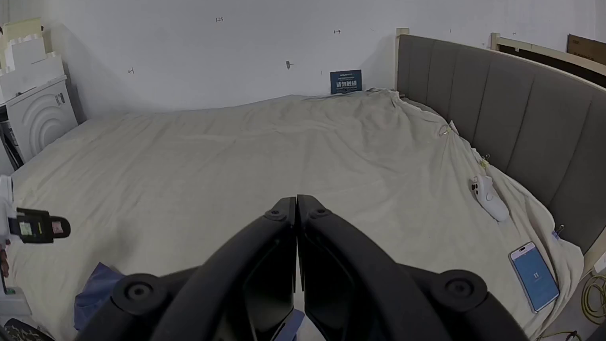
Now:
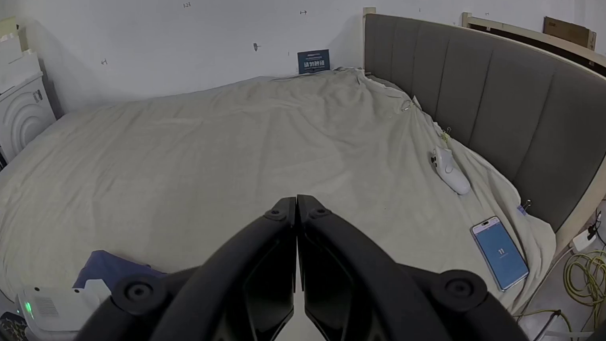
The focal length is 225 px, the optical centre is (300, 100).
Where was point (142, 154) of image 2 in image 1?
[172, 170]
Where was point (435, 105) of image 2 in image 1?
[473, 131]
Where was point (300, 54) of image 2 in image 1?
[332, 74]
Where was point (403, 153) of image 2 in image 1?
[444, 180]
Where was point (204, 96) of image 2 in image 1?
[234, 112]
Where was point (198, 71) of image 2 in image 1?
[228, 86]
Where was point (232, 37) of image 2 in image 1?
[265, 53]
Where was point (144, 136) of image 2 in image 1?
[172, 151]
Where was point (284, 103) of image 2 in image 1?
[319, 125]
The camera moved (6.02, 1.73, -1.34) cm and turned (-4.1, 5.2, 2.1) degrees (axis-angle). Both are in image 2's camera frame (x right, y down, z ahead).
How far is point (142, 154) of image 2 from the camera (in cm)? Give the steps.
Match in image 1: (172, 170)
Lens distortion: too large to triangulate
Depth by eye ~ 59.7 cm
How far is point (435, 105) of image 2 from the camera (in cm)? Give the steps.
Match in image 1: (473, 131)
Lens distortion: too large to triangulate
Depth by eye ~ 60.3 cm
